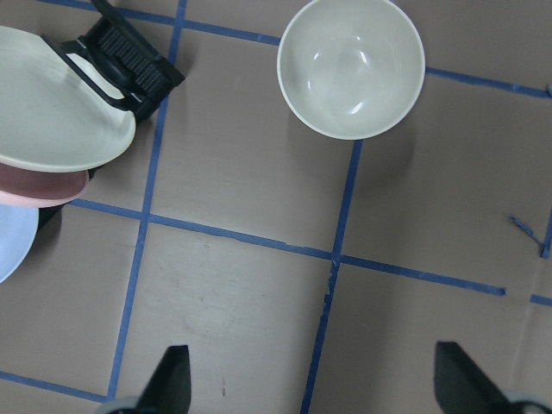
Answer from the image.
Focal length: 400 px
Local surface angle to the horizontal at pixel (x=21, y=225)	23 degrees
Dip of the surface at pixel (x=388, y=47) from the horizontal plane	56 degrees
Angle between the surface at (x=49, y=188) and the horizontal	85 degrees
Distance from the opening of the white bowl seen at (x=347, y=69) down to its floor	5.5 centimetres
